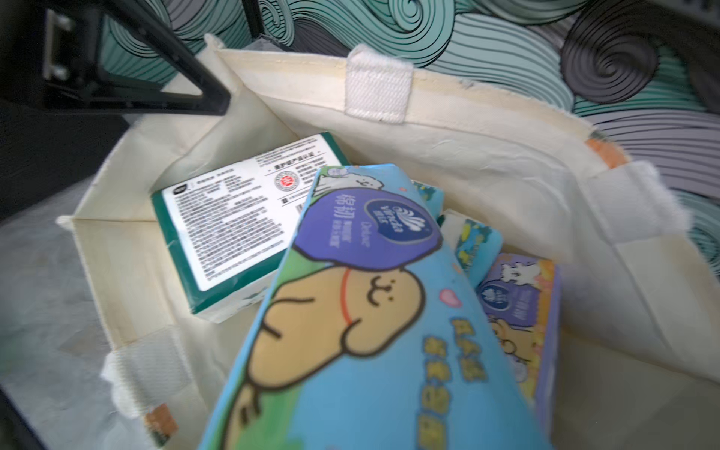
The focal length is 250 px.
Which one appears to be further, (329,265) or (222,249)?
(222,249)

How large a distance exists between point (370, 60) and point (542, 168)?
115 mm

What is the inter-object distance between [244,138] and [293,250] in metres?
0.15

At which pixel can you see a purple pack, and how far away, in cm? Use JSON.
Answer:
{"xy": [513, 308], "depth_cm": 17.3}

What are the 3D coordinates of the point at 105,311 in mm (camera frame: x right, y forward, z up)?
(-149, 144, -47)

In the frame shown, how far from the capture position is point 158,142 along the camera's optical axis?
15.9 cm

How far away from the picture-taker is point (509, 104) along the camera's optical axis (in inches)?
5.20

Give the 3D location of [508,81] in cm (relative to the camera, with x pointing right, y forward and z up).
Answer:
(25.8, 46.0, 23.9)

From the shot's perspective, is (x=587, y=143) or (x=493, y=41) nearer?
(x=587, y=143)

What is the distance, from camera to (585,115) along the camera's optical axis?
425 mm

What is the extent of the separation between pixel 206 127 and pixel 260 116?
0.04 m

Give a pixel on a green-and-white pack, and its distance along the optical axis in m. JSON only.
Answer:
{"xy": [233, 221], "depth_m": 0.164}

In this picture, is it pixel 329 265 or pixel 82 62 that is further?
pixel 82 62

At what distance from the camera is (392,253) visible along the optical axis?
3.17 inches

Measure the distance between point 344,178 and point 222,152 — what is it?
118 mm

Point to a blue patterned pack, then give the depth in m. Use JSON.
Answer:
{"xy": [477, 238], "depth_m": 0.200}

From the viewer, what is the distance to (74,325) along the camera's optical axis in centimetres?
34.5

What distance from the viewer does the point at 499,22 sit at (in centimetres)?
41.4

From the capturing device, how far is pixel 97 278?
0.15 metres

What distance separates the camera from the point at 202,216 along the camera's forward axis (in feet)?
0.54
